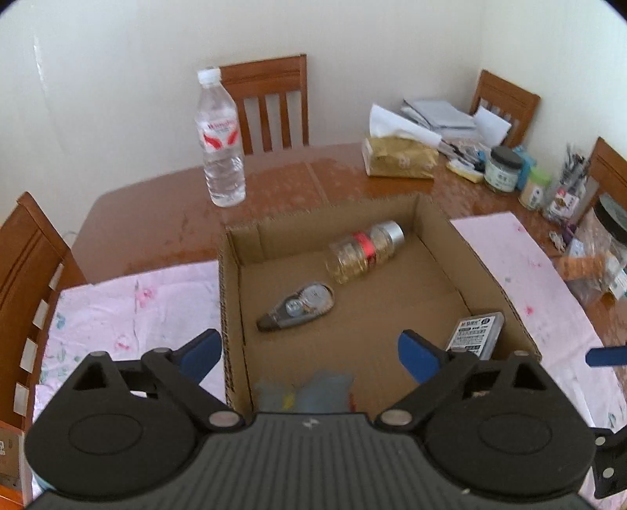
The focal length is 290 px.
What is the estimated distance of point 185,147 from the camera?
42.91 inches

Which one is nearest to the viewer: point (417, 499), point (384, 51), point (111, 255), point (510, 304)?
point (417, 499)

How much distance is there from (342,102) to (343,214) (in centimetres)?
102.7

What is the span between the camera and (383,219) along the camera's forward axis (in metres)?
0.353

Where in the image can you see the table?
[156,223]

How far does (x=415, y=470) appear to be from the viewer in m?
0.042

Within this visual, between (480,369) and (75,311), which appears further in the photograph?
(75,311)

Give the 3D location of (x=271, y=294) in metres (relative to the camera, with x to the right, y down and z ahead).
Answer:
(-0.043, 0.034, 0.316)

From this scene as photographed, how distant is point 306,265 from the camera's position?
0.346 m

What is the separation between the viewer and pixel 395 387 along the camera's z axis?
24.0 centimetres

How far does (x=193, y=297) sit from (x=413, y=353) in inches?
10.87

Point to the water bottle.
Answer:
[221, 156]

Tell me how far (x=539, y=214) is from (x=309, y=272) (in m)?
0.463

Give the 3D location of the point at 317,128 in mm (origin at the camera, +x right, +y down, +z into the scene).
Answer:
(32, -598, 1194)

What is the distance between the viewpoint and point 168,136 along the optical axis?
1.032 meters

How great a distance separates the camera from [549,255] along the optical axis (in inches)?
14.11

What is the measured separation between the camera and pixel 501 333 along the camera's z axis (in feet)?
0.755

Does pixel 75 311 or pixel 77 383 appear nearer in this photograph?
pixel 77 383

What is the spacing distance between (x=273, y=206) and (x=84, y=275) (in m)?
0.329
